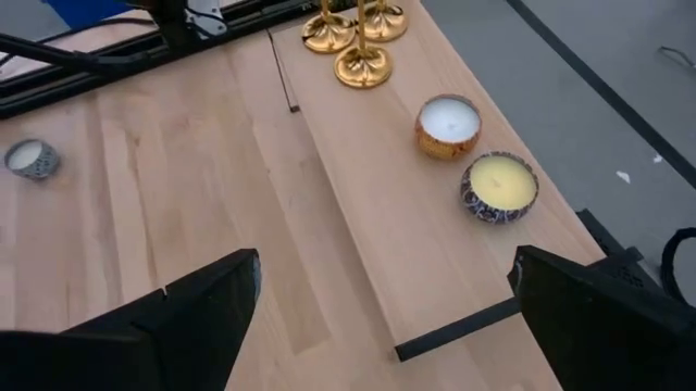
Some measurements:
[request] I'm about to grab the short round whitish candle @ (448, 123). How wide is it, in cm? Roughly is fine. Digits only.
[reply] 6
